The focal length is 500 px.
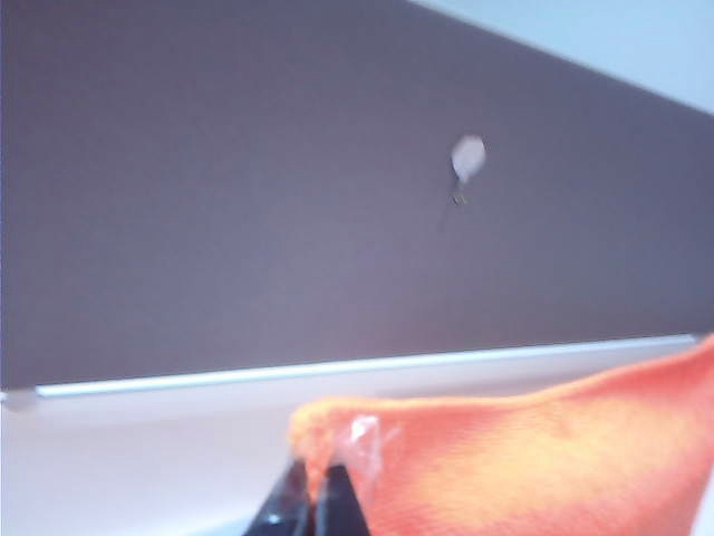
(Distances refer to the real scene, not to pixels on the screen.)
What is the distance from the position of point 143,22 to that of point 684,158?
1.715 feet

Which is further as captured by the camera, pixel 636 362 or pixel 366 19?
pixel 636 362

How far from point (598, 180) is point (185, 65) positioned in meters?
0.39

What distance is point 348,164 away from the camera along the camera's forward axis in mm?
376

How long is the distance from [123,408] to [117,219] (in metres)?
0.17

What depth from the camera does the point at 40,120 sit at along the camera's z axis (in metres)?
0.28

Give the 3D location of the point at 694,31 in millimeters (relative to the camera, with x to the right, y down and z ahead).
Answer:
(287, -208, 442)

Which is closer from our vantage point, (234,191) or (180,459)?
(234,191)

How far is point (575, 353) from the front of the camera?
71.6cm

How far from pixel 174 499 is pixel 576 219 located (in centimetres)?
44.3

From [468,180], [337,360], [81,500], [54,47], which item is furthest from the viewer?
[337,360]

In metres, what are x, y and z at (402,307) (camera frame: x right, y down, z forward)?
(0.035, 0.038, 0.498)

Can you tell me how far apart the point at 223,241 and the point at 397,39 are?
0.18m

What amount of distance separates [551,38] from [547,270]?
0.832ft

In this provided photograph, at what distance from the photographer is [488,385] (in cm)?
59.2

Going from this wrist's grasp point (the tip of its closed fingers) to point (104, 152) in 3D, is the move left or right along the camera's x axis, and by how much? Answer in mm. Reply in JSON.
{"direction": "left", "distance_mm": 147}

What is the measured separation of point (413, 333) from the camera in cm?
52.9

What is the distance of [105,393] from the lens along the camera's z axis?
0.42 metres

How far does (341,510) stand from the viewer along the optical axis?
0.08 metres

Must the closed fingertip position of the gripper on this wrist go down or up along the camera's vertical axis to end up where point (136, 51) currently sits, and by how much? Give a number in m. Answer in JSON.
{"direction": "up", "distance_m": 0.157}

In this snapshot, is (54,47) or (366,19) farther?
(366,19)

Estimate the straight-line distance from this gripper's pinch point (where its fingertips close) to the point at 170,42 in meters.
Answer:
0.27

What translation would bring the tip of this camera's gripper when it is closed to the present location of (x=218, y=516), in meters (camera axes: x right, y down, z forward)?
(-0.098, 0.140, 0.272)

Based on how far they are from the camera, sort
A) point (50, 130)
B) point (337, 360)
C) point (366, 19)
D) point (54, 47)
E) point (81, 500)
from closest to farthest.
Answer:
point (54, 47), point (50, 130), point (366, 19), point (81, 500), point (337, 360)

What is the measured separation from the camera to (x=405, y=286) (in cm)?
48.1

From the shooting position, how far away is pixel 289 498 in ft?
0.27

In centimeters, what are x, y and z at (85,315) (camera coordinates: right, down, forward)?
(-20.1, 3.3, 36.3)
